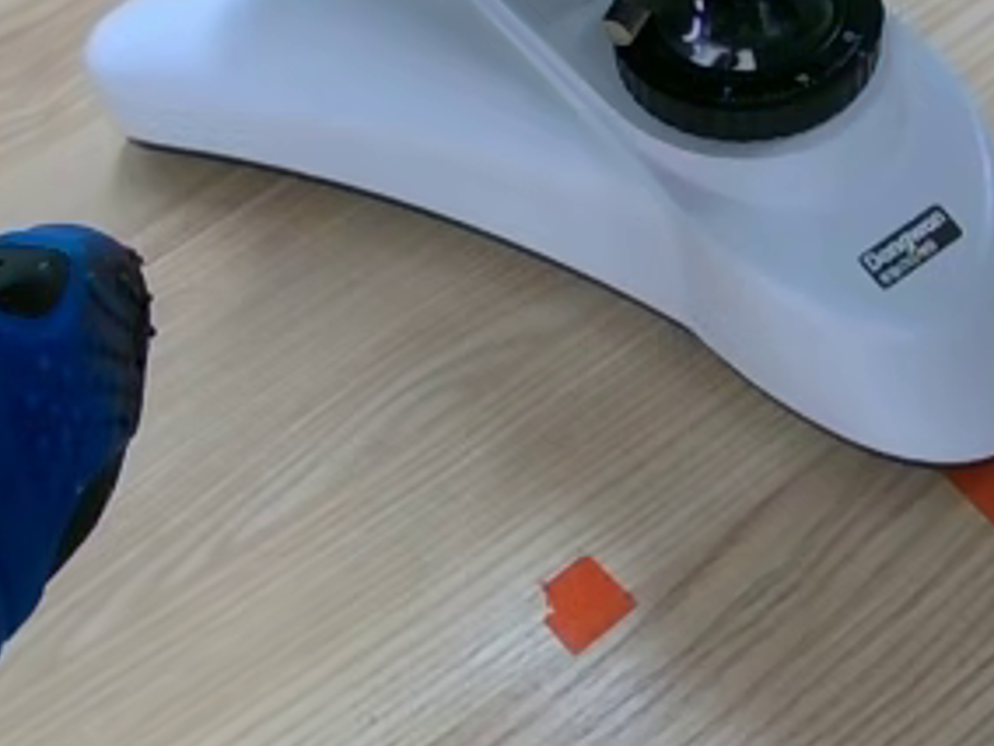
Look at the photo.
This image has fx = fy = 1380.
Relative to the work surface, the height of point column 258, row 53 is 5 cm.
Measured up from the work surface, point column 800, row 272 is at 6 cm.
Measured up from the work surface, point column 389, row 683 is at 0 cm.
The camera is 31 cm above the work surface.
